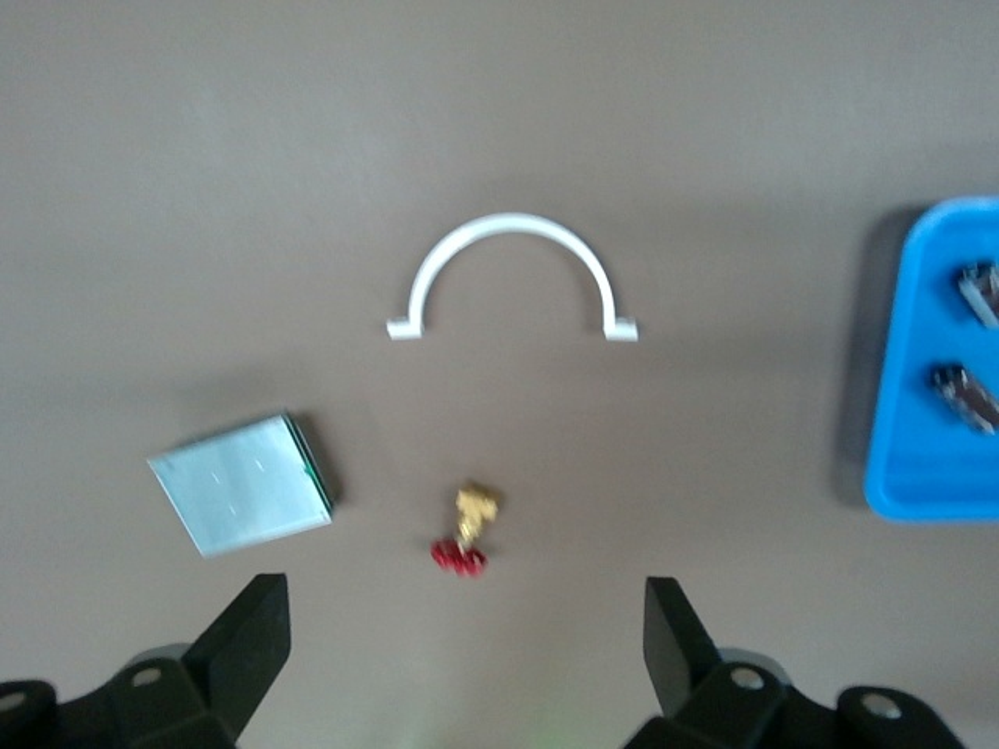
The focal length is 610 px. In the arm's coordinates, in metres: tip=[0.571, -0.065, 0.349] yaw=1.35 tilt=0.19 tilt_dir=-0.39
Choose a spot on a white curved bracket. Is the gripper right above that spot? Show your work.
White curved bracket: at (618, 328)
Going straight down, the gripper lands at: (505, 337)
Error right in the picture ≈ 0.091 m
Error up in the picture ≈ 0.011 m
Picture right, in the arm's axes = (cos(yaw), sin(yaw)) = (cos(1.35), sin(1.35)) = (0.219, 0.976)
Picture up, in the arm's axes = (-sin(yaw), cos(yaw)) = (-0.976, 0.219)
Move = error right × picture right + error up × picture up = 0.091 × (0.219, 0.976) + 0.011 × (-0.976, 0.219) = (0.009, 0.091) m
New position = tip + move = (0.571, -0.065) + (0.009, 0.091) = (0.580, 0.026) m
Length of the move = √(0.009² + 0.091²) = 0.091 m
Lined up (within 0.02 m)? 0.091 ≥ 0.02, so no
